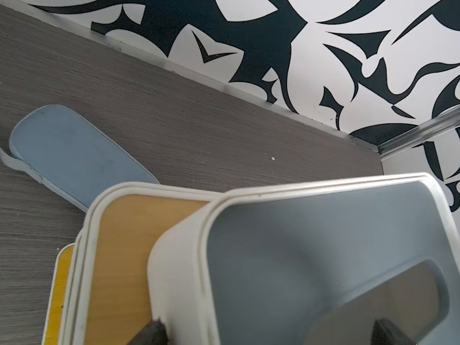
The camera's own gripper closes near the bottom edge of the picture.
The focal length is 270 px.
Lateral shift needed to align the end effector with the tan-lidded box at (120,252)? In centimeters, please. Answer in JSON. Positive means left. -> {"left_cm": 6.4}
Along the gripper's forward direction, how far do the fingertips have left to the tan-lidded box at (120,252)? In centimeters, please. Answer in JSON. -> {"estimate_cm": 3.2}
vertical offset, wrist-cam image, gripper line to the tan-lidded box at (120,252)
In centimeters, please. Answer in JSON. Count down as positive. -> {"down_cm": -0.8}
